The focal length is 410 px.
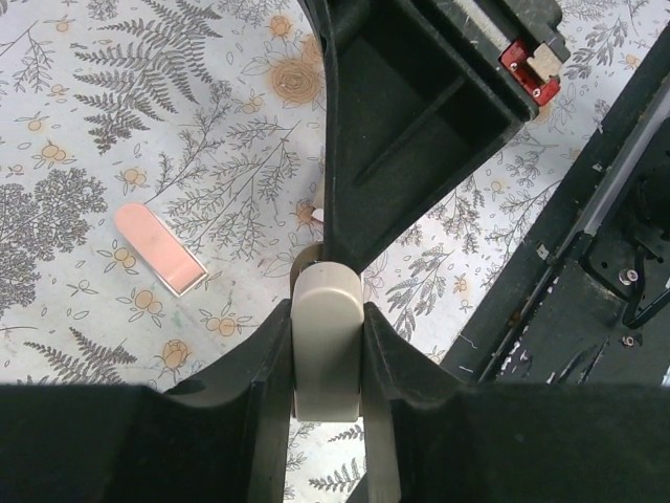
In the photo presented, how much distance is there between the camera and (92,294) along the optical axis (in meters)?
0.278

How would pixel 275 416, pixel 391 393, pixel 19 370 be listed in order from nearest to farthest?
pixel 391 393
pixel 275 416
pixel 19 370

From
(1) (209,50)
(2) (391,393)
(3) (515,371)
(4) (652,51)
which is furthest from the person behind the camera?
(4) (652,51)

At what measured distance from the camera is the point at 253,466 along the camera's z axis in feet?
0.220

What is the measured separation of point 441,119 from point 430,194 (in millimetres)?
25

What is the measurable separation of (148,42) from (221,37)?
0.059 meters

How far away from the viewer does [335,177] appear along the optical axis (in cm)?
14.3

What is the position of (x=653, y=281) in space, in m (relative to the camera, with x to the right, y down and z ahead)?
(0.269, 0.021, 0.343)

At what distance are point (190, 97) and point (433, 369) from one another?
1.031 ft

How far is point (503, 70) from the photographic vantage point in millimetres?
114

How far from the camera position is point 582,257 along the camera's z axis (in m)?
0.345

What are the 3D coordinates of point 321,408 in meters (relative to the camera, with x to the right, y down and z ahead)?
(-0.005, 0.049, 0.131)

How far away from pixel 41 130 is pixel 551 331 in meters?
0.423

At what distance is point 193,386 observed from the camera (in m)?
0.073

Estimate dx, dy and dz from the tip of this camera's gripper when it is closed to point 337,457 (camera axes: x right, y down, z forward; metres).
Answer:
(0.004, 0.120, 0.131)

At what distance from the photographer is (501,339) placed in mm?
331

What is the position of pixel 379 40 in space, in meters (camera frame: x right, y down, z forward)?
(0.014, -0.070, 0.131)

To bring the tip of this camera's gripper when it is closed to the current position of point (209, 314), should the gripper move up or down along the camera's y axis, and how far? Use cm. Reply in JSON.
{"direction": "down", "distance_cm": 2.2}

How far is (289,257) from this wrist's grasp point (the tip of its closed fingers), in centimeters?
16.2

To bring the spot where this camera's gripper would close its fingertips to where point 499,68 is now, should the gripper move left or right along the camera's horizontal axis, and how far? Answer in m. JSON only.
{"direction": "right", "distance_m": 0.050}

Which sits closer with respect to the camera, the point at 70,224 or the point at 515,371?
the point at 70,224

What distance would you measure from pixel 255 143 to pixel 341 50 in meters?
0.206

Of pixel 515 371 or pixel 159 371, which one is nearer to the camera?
pixel 159 371

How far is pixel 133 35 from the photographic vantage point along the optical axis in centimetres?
32.9

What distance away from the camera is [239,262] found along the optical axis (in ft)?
0.985

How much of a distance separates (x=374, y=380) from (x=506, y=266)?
0.935 feet

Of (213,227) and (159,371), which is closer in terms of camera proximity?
(159,371)
